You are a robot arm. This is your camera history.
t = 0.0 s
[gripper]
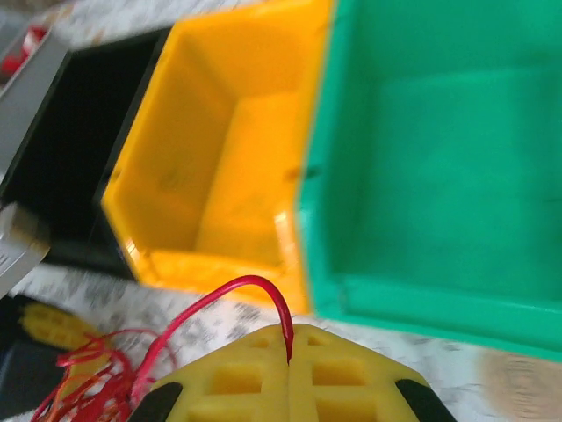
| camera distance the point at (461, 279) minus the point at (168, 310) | -0.068 m. |
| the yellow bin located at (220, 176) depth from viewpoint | 0.270 m. |
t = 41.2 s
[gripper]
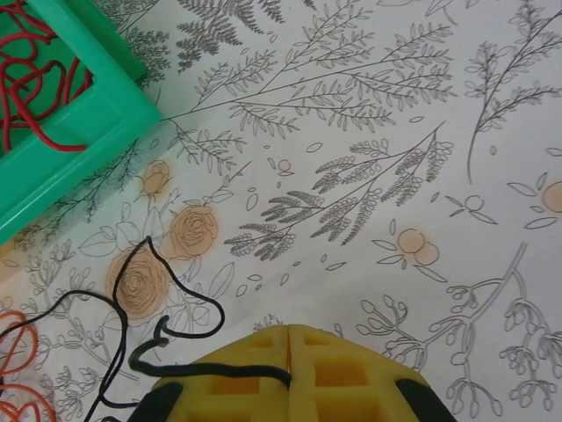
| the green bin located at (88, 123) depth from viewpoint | 0.156 m. |
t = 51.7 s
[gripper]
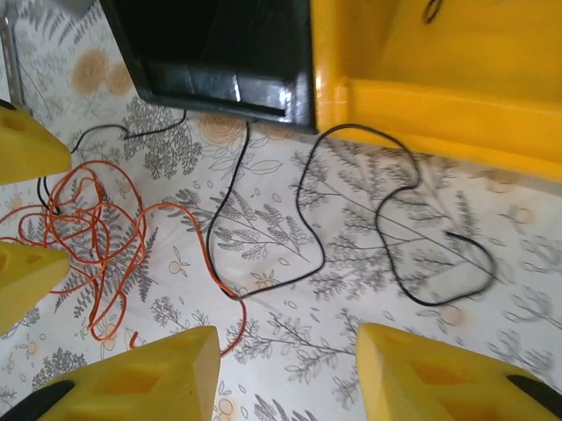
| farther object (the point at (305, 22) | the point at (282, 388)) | The point at (282, 388). |
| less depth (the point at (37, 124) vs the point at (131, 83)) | The point at (37, 124). |
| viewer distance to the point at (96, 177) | 0.259 m. |
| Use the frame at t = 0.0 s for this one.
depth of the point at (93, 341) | 0.233 m. |
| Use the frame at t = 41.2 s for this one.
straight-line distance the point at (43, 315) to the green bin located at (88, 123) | 0.113 m. |
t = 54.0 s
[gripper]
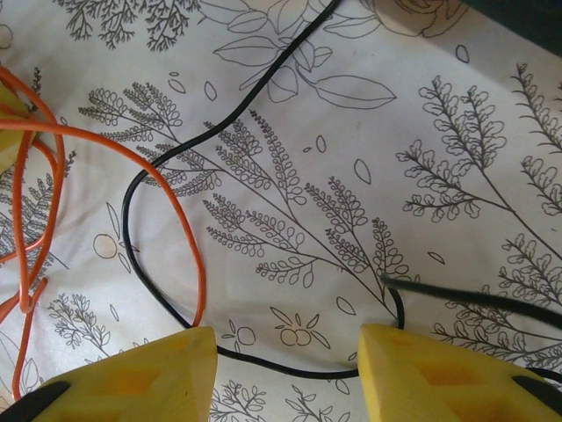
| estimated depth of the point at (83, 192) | 0.107 m. |
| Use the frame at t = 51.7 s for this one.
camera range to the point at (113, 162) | 0.255 m. |
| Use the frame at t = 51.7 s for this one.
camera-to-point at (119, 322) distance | 0.229 m. |
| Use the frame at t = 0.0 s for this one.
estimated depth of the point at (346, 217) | 0.193 m. |
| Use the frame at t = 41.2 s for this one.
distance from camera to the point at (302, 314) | 0.149 m. |
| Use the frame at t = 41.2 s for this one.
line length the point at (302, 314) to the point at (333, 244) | 0.033 m. |
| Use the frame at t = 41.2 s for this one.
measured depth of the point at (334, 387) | 0.061 m. |
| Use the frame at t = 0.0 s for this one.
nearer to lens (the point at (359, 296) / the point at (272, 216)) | The point at (359, 296). |
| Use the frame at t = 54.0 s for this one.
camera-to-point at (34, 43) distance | 0.105 m. |
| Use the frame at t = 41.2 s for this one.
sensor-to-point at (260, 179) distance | 0.168 m. |
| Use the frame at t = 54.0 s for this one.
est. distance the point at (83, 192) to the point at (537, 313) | 0.132 m. |
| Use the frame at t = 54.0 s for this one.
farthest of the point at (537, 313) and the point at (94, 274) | The point at (94, 274). |
